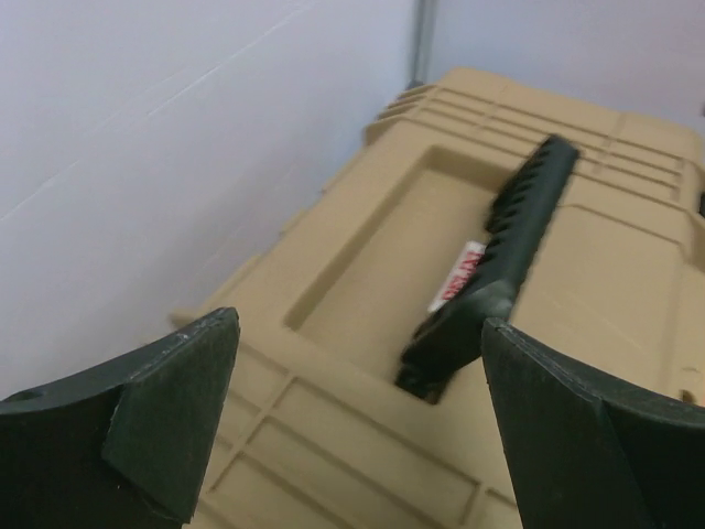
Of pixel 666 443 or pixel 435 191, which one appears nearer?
pixel 666 443

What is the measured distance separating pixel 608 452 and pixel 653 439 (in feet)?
0.041

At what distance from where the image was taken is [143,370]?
9.1 centimetres

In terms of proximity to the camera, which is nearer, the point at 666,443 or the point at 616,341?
the point at 666,443

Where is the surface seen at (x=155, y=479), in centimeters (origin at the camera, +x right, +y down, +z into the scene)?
(-4.4, 4.6, 9.3)

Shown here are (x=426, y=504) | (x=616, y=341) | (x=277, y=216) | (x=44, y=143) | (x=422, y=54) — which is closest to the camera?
(x=426, y=504)

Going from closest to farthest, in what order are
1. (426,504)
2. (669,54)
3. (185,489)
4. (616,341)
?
(185,489) < (426,504) < (616,341) < (669,54)

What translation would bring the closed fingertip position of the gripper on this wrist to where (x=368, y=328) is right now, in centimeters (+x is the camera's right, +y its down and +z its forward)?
(0.5, 1.1, 6.5)

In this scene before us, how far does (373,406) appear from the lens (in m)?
0.173

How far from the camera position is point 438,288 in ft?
0.758

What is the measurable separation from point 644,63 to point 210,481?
73.4 cm

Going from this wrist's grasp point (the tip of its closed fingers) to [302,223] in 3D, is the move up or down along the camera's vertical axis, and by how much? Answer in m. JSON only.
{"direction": "up", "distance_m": 0.044}

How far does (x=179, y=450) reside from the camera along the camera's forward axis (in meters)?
0.104

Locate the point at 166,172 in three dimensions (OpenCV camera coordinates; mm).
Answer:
(-136, -68, 302)

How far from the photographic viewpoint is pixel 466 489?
0.504ft

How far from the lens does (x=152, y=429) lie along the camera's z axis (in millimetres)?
91

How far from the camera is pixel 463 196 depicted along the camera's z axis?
286 millimetres

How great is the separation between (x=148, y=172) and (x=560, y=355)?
277 mm

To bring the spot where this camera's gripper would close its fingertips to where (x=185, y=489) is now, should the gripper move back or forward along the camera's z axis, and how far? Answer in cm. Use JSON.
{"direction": "back", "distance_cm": 4.1}

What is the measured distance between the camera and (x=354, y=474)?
0.513 feet

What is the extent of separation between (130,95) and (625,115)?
1.131 ft

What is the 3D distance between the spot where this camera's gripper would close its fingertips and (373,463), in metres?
0.055

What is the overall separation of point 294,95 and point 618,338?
1.170 feet

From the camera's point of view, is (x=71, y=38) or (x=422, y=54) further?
(x=422, y=54)

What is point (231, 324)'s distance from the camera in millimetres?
144

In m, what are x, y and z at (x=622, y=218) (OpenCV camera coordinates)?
(0.157, -0.029, 0.253)

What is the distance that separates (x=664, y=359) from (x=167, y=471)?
8.12 inches
